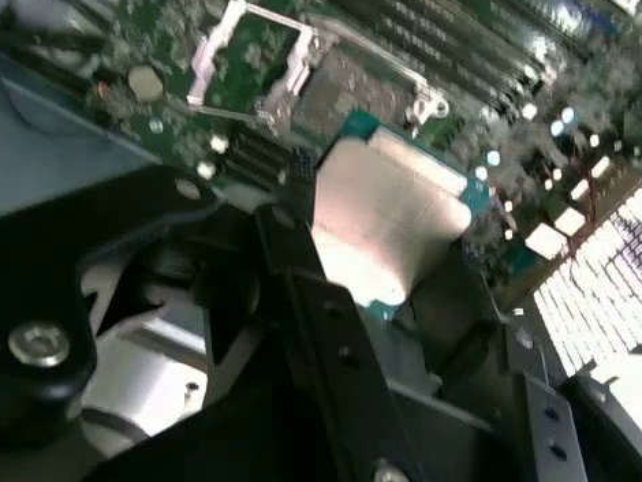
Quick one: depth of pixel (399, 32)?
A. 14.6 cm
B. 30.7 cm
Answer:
B
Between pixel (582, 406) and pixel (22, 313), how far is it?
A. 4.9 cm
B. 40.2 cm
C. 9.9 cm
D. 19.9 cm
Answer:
C
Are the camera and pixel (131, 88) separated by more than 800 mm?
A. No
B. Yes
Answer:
A
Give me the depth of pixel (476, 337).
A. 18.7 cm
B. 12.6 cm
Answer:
B
